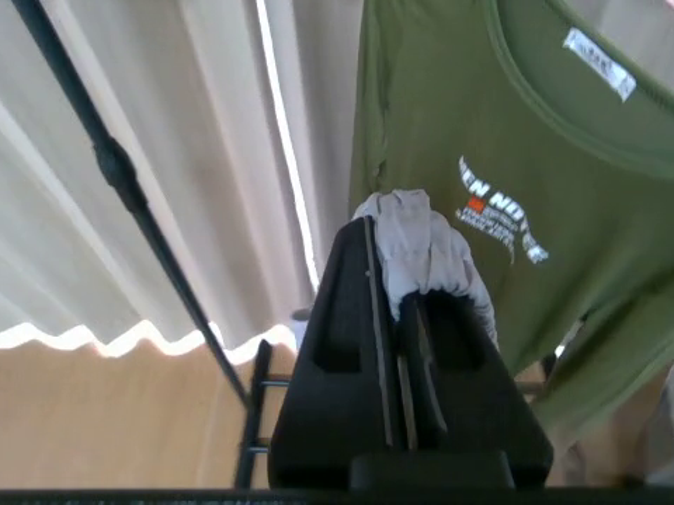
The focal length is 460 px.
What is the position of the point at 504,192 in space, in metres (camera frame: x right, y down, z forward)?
(0.172, -0.061, 0.466)

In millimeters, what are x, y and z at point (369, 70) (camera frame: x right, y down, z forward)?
(39, -217, 544)

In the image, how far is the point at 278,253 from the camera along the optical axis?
0.935 meters

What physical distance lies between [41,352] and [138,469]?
0.499m

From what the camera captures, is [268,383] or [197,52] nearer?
[197,52]

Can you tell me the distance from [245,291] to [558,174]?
82.3 cm

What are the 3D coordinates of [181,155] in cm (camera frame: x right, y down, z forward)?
(-24.6, -15.5, 73.3)

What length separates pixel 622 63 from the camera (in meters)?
0.316

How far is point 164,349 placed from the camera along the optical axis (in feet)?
4.344

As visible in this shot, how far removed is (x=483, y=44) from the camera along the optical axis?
1.307 ft

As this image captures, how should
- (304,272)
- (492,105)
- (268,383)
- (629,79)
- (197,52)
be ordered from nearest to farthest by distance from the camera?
(629,79) < (492,105) < (197,52) < (304,272) < (268,383)

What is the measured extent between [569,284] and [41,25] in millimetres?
533

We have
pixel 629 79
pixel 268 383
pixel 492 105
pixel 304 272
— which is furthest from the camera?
pixel 268 383

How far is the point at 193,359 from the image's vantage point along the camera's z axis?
130.2 centimetres

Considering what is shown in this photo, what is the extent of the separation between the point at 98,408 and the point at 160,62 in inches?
40.10

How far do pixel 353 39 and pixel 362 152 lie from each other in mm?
151

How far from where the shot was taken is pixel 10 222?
34.46 inches

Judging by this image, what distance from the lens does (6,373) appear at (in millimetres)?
1330

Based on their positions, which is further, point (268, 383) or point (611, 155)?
point (268, 383)

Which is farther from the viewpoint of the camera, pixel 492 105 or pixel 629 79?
pixel 492 105

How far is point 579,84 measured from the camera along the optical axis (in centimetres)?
34.5

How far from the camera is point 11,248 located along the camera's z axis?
922mm

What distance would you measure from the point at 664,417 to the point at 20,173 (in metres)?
1.231
